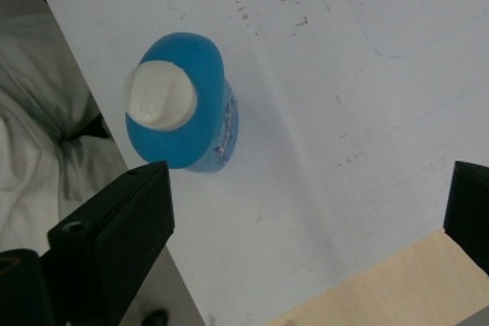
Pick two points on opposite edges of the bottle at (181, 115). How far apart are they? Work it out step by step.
True size ≈ 8.1 cm
Endpoints: (181, 33), (181, 167)
Apparent size = 167 - 33 = 134 px
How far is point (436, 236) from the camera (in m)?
0.348
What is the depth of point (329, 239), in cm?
33.8
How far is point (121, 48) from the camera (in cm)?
32.9
